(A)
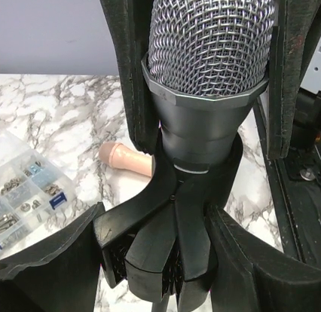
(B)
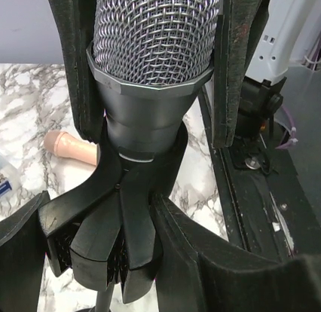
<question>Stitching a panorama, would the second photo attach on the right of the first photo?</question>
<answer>Yes.</answer>
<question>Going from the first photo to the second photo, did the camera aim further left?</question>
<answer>No.</answer>
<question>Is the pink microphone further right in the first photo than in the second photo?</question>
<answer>Yes.</answer>
